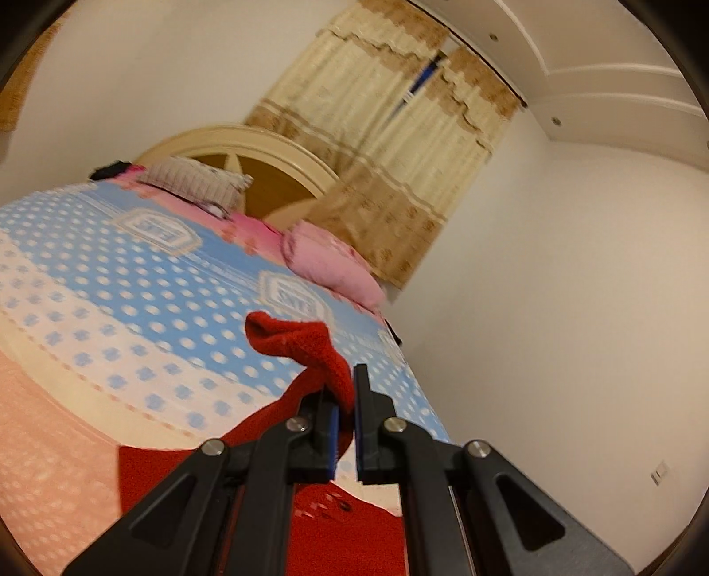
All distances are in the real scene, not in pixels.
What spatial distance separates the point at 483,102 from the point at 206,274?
84.14 inches

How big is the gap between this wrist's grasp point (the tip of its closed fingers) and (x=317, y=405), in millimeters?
40

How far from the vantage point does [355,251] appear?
1641 mm

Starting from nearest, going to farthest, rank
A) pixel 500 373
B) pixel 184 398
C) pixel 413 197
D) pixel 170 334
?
pixel 184 398
pixel 170 334
pixel 500 373
pixel 413 197

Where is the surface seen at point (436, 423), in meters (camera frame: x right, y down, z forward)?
(0.276, 0.373, 0.746)

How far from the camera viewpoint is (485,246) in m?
1.97

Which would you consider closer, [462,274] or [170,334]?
[170,334]

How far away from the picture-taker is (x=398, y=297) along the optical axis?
204.4 cm

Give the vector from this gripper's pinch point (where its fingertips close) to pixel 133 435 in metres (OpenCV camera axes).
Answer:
(-0.276, 0.137, 0.107)

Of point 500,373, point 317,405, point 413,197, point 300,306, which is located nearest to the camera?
point 317,405

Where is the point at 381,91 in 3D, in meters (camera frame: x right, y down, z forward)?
(0.225, -1.356, 1.339)

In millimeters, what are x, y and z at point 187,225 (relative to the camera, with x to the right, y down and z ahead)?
(-622, -302, 902)

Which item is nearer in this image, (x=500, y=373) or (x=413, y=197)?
(x=500, y=373)

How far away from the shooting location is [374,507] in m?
0.36

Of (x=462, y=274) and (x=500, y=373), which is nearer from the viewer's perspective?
(x=500, y=373)

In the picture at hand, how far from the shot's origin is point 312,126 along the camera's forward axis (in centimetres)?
140.2

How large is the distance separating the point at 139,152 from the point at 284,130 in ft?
3.31

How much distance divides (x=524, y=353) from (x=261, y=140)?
204.0cm

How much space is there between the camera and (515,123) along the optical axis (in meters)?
1.57

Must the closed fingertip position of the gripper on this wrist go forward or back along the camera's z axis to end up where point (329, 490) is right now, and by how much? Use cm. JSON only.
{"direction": "forward", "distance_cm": 22.4}

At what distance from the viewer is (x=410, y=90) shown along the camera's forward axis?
1.38 meters

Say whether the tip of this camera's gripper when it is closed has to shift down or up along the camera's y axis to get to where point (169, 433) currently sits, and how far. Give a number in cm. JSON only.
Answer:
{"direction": "down", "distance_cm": 14.4}

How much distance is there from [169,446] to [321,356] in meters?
0.34

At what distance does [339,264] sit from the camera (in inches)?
51.38

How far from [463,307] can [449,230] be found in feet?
1.97

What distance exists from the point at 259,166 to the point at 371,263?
0.95 metres

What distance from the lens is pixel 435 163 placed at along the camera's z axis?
1597mm
